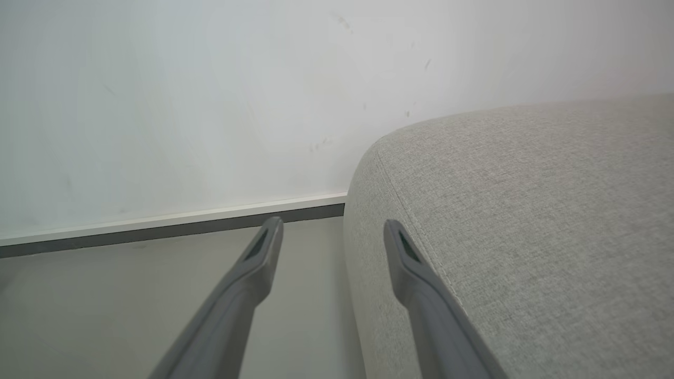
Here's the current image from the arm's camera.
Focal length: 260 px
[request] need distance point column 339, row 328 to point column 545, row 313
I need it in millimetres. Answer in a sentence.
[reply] A straight line from point column 339, row 328 to point column 545, row 313 would be 386 mm long.
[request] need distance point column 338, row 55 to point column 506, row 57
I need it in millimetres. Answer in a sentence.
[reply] A straight line from point column 338, row 55 to point column 506, row 57 would be 321 mm long.
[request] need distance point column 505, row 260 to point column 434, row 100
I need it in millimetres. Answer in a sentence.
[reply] A straight line from point column 505, row 260 to point column 434, row 100 would be 464 mm long.
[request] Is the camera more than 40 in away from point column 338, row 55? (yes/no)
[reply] no
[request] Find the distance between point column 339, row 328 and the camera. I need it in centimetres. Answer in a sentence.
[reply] From where the picture was taken, point column 339, row 328 is about 45.5 cm away.
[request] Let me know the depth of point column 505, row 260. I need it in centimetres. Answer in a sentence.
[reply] In camera coordinates, point column 505, row 260 has a depth of 14.0 cm.
